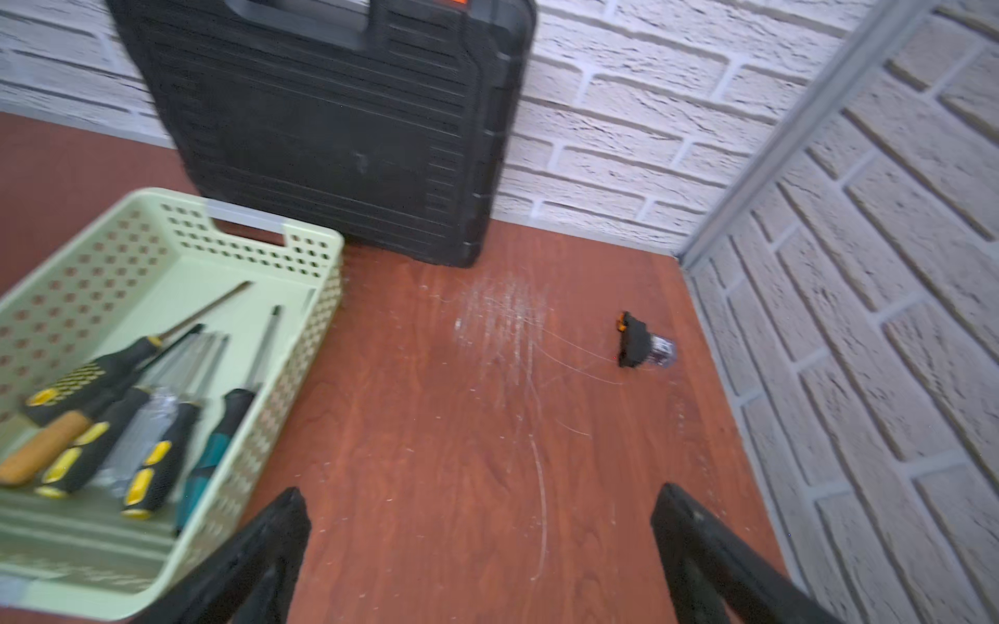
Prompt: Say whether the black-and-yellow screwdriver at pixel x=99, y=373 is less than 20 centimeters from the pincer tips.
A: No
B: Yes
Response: A

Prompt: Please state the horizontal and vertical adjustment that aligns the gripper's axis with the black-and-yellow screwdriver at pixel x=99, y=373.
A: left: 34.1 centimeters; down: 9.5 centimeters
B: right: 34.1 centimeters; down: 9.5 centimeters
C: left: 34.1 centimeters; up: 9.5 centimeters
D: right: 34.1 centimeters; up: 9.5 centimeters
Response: A

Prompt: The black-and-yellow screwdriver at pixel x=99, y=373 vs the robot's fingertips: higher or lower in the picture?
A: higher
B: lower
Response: A

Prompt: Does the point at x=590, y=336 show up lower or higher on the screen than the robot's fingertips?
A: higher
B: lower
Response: A

